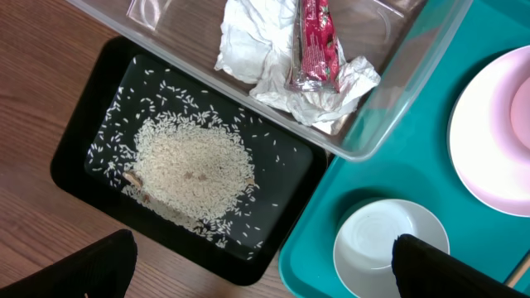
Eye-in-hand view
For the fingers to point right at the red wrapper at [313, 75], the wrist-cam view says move up.
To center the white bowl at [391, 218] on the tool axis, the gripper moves 5.9 inches to the right and 5.6 inches down.
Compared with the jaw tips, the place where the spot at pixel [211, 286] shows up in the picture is lower.
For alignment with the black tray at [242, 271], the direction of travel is left.
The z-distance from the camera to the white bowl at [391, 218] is 12.7 inches.
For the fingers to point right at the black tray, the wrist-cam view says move down.
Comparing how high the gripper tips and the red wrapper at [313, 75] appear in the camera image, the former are lower.
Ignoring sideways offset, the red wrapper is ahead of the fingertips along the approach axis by 7.6 inches.
